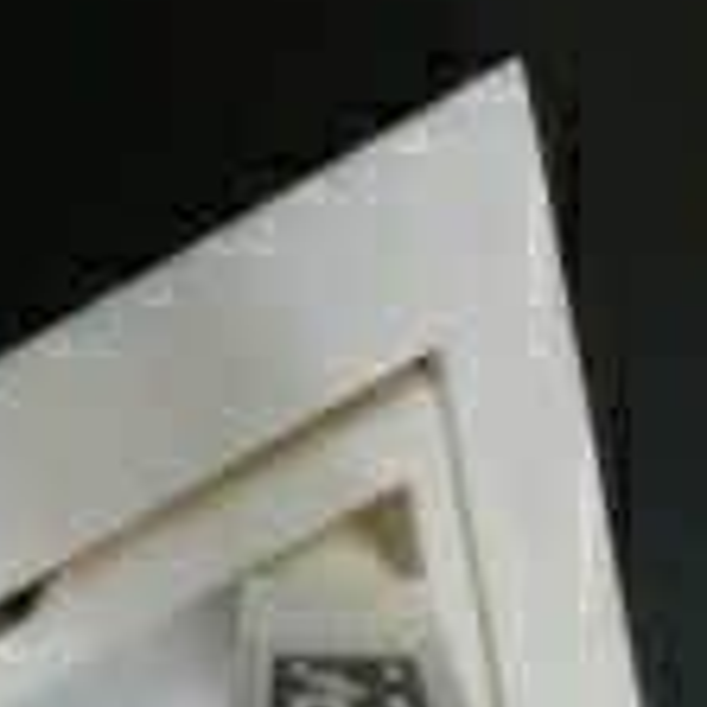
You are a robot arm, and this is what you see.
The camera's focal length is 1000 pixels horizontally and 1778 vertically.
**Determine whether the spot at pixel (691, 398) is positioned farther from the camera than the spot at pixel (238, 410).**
yes

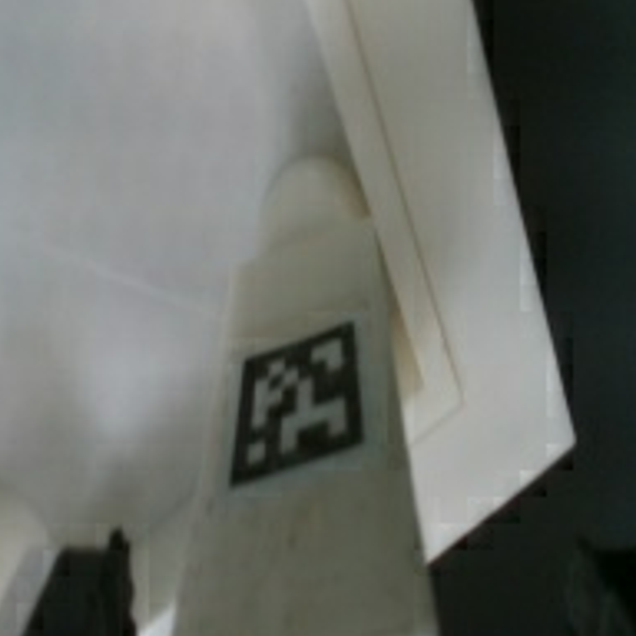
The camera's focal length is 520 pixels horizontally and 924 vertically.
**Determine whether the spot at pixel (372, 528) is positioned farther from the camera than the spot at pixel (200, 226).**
no

